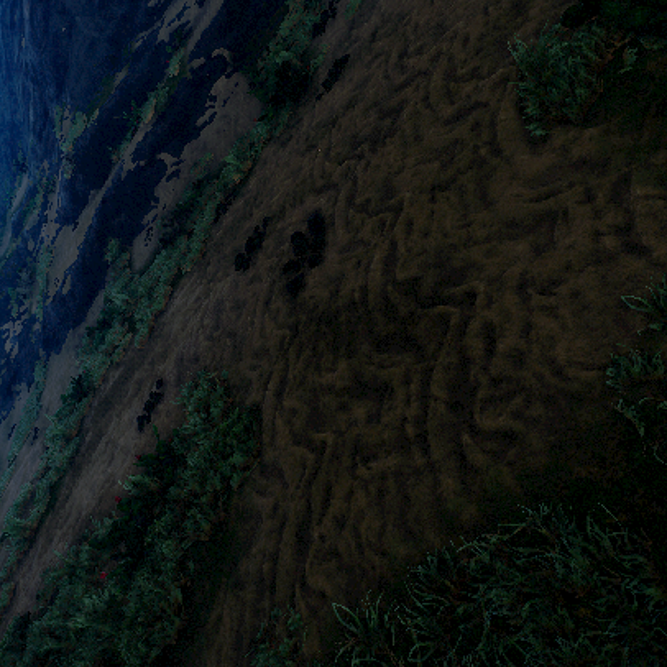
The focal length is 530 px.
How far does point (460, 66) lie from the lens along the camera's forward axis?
172 inches

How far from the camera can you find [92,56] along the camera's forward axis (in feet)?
55.4

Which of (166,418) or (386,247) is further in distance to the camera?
(166,418)

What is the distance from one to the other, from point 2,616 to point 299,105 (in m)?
9.37

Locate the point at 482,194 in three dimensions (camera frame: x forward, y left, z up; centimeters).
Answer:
(343, -97, 92)

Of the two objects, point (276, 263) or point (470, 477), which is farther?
point (276, 263)

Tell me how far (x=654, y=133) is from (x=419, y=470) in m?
2.03

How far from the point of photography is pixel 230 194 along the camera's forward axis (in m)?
9.19

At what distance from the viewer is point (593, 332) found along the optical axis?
7.83 ft

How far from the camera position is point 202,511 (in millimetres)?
4462

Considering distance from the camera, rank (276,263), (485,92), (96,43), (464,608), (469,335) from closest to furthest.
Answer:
1. (464,608)
2. (469,335)
3. (485,92)
4. (276,263)
5. (96,43)

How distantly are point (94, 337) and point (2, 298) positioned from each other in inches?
474

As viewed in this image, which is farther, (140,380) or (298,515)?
(140,380)

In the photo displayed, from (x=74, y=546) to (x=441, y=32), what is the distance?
7.37 meters

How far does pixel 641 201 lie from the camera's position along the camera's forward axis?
241cm

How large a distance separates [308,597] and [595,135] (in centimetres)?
300

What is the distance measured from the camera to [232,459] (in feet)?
14.5

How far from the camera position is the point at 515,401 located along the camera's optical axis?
8.36 feet

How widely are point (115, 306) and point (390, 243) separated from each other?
10438 millimetres

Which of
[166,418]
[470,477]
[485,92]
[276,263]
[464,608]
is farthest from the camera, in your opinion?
[166,418]

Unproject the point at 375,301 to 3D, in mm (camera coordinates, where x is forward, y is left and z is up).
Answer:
(3879, -299, 251)

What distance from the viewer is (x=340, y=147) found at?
583cm

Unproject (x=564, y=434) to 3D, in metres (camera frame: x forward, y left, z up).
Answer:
(2.32, -0.96, -0.41)
